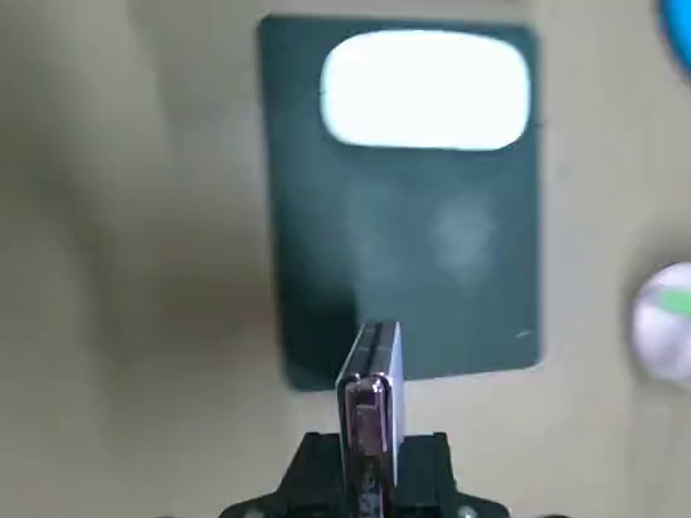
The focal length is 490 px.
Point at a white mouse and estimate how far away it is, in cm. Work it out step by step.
Location: (424, 92)
Edges: (423, 147), (427, 30)
Span in the image = sqrt((427 - 423)^2 + (147 - 30)^2) = 117 px
True span ≈ 5.9 cm
Distance from the camera = focal length * true span / span in the image = 490 * 5.9 / 117 = 24.7 cm
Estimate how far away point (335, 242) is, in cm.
28.0
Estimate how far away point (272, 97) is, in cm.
26.3
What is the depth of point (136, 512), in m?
0.278
